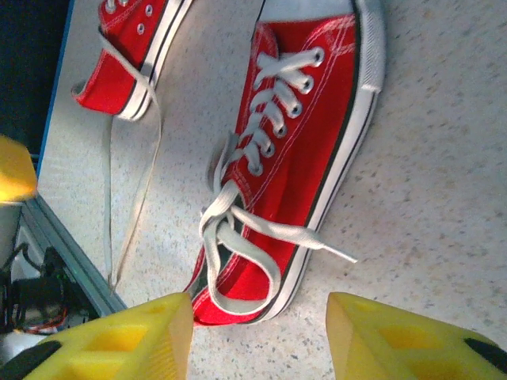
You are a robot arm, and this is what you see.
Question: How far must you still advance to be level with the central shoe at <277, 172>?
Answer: 9.9 centimetres

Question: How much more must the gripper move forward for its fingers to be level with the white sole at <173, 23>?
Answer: 30.2 centimetres

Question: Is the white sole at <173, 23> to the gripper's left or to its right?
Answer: Left

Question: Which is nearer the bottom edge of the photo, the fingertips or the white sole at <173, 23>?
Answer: The fingertips

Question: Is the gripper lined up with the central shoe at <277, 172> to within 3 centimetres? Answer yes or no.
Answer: Yes

